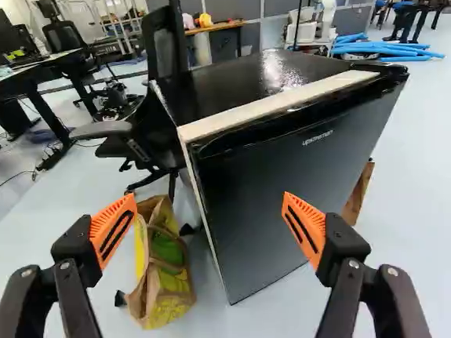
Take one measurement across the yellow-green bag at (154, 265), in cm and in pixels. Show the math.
Actual span ≈ 46.4 cm
Edges: (142, 202), (165, 323)
Span in pixels = √((165 - 142)² + (323 - 202)²) = 123 px
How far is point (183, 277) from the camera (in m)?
0.792
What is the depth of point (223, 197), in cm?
33.2
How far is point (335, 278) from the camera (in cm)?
10.0
